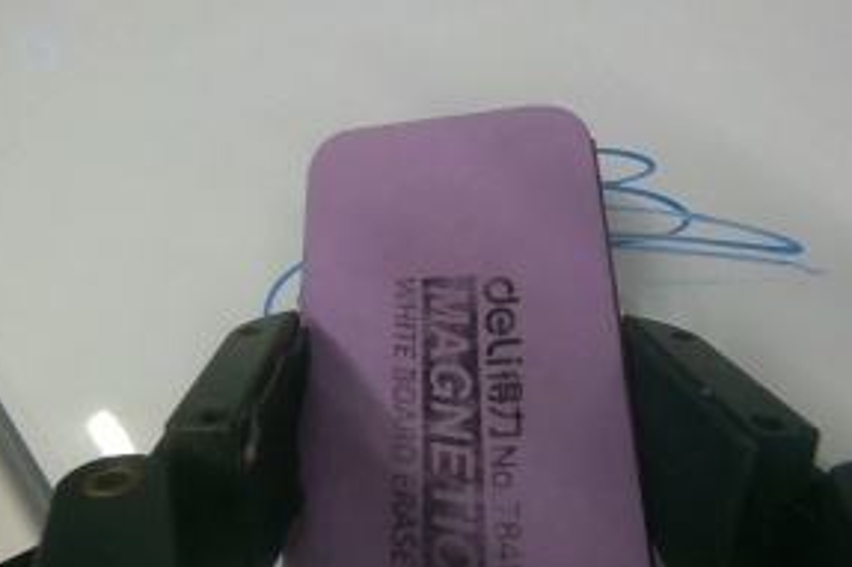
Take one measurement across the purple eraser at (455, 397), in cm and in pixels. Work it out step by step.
Physical size: about 4.3 cm
Edges: (307, 397), (624, 397)
Size in pixels = 624 - 307 = 317 px
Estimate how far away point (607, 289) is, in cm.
9.0
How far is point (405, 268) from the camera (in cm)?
9.5
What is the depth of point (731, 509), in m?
0.068
